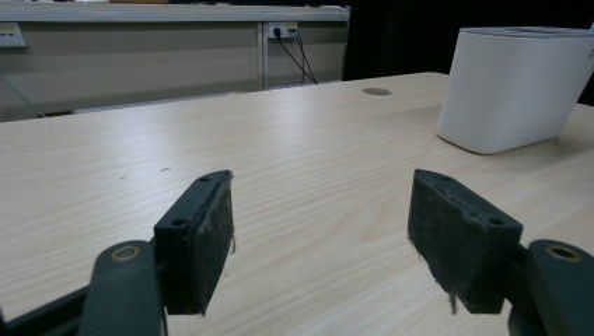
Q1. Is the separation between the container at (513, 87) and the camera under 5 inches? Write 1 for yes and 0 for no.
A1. 0

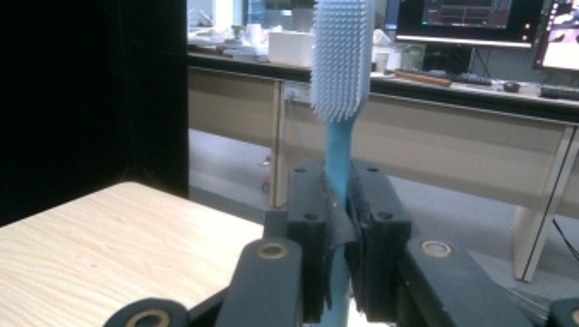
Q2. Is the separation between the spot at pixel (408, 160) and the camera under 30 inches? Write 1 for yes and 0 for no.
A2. 0

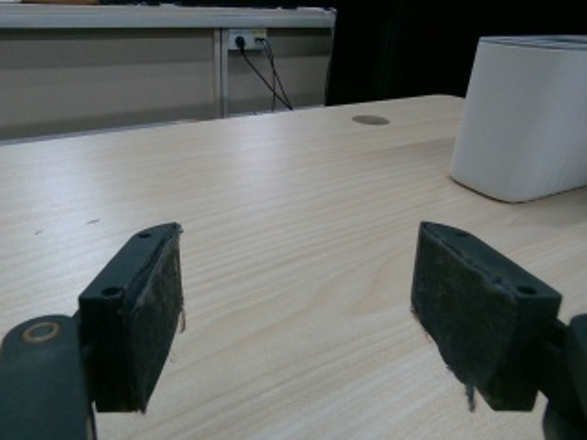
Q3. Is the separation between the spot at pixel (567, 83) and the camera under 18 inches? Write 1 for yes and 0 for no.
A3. 1

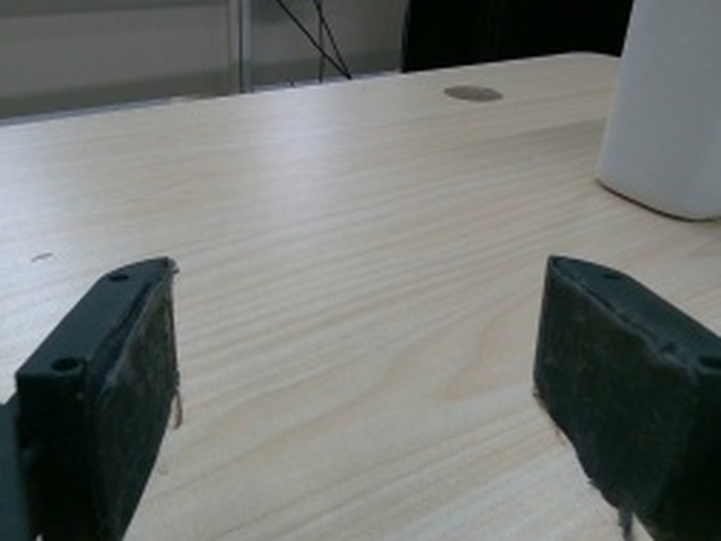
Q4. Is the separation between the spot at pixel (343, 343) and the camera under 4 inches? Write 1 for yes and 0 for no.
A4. 0

